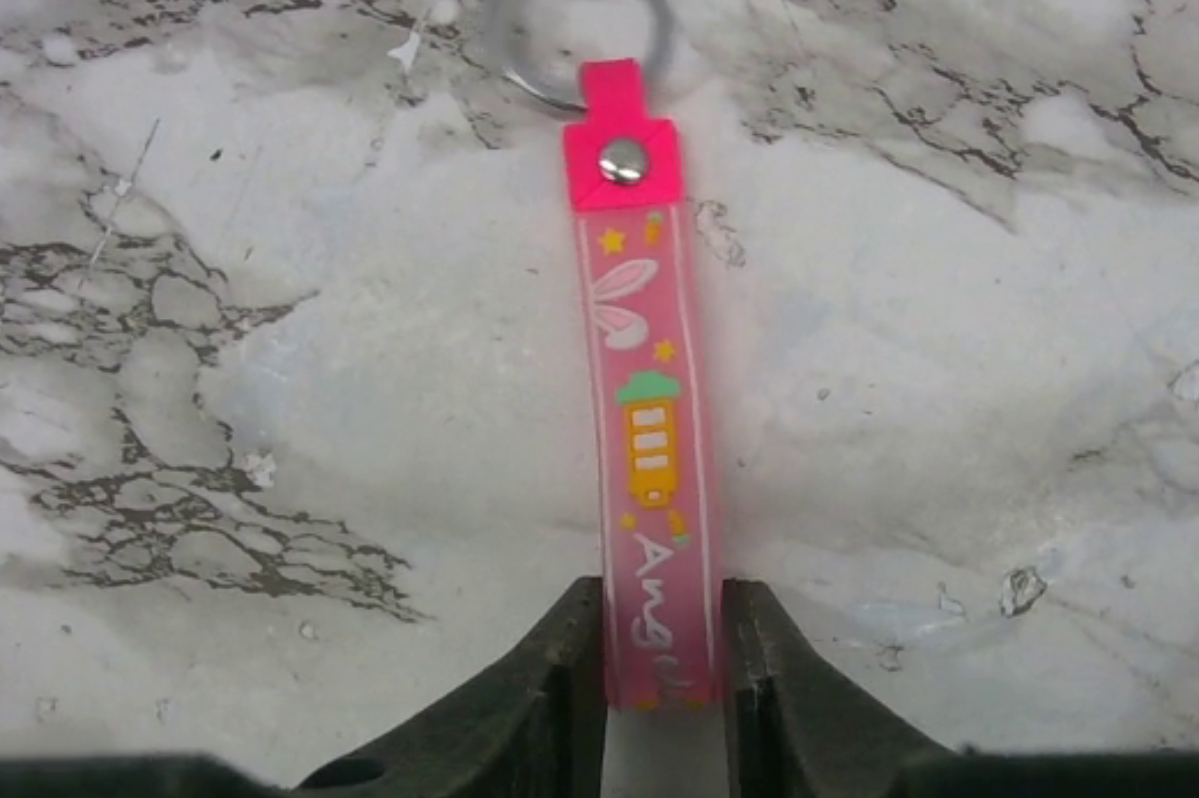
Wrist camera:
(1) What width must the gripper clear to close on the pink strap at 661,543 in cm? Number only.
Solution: 1.7
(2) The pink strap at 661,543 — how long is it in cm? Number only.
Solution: 10.4
